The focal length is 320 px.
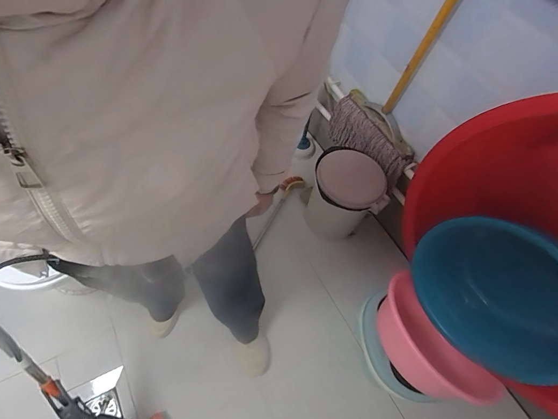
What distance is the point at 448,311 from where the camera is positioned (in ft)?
3.060

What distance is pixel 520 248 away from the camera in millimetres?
738

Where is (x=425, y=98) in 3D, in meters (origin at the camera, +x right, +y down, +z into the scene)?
(0.459, -0.352, 1.069)

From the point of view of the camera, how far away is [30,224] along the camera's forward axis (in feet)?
0.655

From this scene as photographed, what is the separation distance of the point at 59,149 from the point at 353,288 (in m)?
1.211

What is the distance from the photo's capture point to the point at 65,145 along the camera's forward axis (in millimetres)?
163

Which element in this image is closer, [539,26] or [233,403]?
[539,26]

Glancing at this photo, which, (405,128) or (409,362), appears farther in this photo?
(405,128)

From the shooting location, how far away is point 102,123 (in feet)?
0.530

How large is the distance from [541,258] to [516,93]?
0.402 metres

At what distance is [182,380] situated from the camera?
1079 mm

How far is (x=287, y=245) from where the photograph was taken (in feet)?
4.547

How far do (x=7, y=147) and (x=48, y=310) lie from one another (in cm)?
120.4

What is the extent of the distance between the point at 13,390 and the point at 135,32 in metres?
1.307

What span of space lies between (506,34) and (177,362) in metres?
1.331

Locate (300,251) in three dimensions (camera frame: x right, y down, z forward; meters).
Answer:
(0.085, 0.177, 1.375)

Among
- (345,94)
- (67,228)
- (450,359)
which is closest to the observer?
(67,228)

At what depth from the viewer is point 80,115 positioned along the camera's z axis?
0.153 m

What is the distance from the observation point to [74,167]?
0.174 m

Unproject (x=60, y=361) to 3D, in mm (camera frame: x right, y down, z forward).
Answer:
(-742, 516, 1038)

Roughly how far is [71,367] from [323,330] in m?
0.891

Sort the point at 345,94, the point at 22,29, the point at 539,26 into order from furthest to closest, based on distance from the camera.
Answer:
the point at 345,94
the point at 539,26
the point at 22,29

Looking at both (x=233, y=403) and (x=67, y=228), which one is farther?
(x=233, y=403)
